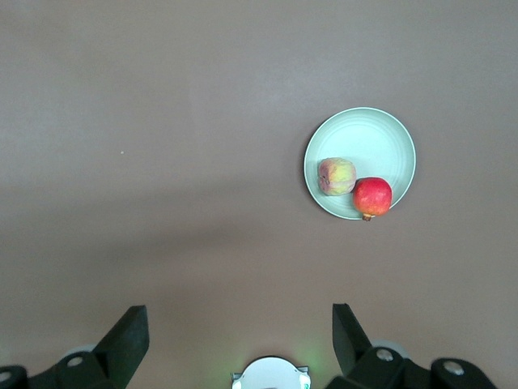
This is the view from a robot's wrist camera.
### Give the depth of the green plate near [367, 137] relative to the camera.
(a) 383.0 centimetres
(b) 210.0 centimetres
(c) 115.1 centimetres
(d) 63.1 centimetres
d

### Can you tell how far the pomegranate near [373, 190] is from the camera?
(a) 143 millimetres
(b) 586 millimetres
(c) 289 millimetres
b

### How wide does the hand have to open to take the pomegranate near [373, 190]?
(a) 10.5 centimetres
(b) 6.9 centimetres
b

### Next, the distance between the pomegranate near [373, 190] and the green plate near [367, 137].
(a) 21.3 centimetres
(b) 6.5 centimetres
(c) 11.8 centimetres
c

